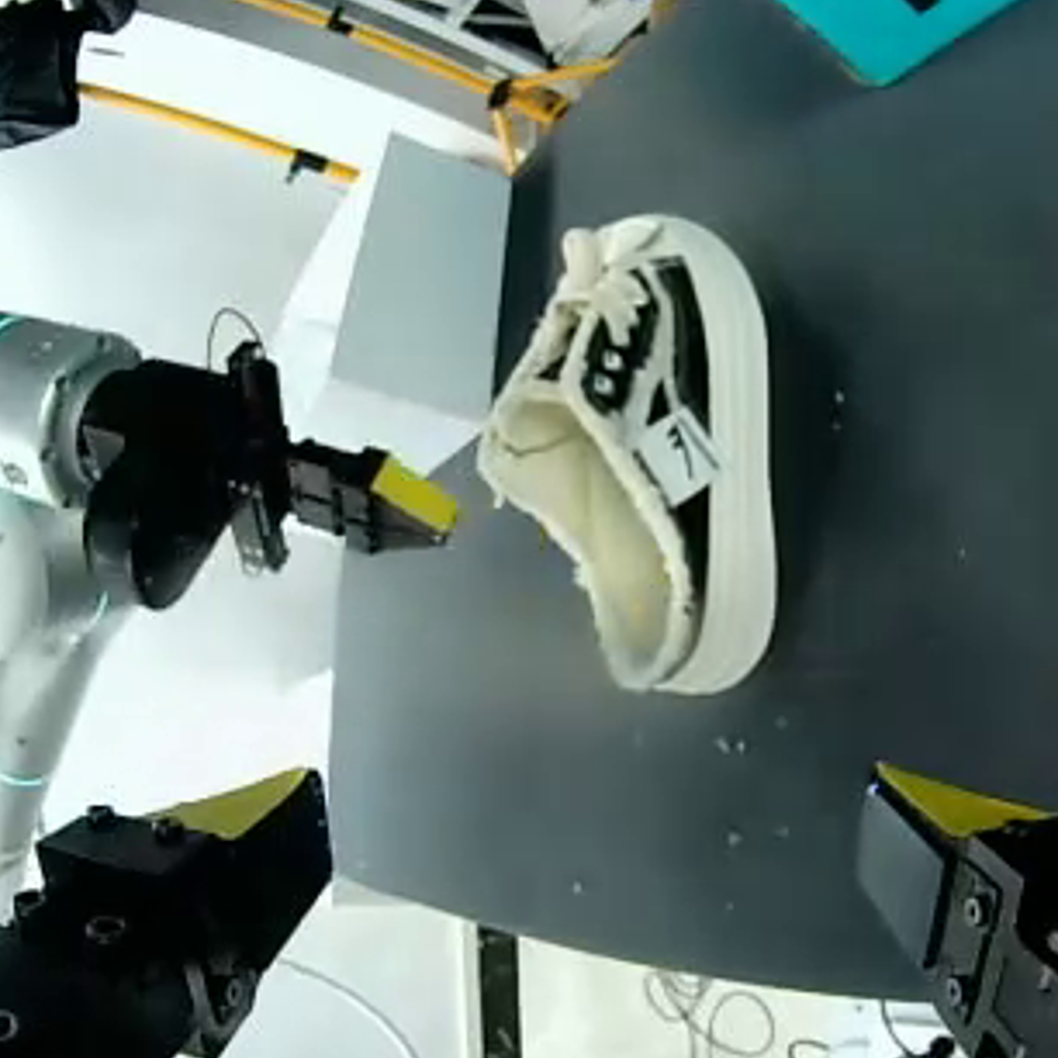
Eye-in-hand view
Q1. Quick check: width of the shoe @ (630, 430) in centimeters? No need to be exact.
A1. 13 cm

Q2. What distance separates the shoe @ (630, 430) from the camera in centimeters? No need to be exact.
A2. 30 cm

